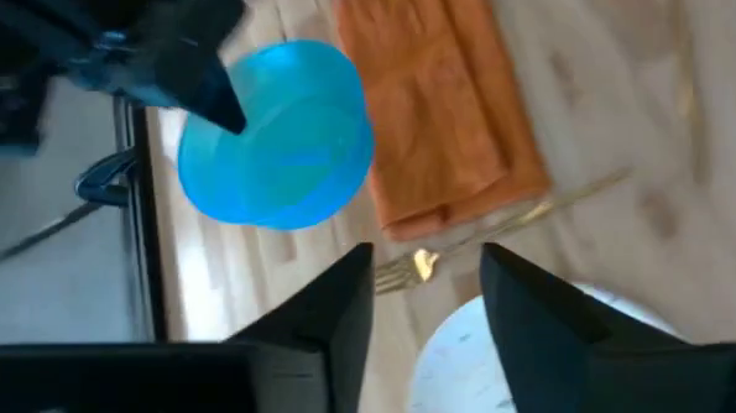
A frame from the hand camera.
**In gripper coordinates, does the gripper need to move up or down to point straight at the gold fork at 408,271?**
It's down.

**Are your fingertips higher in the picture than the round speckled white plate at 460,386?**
Yes.

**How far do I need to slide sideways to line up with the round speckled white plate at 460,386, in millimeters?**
That's 32 mm right.

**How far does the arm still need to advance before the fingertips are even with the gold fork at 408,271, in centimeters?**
18.2 cm ahead.

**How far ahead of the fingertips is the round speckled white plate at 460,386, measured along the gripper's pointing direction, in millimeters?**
Roughly 118 mm ahead of the tips.

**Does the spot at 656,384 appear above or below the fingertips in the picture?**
The spot at 656,384 appears below the fingertips in the picture.

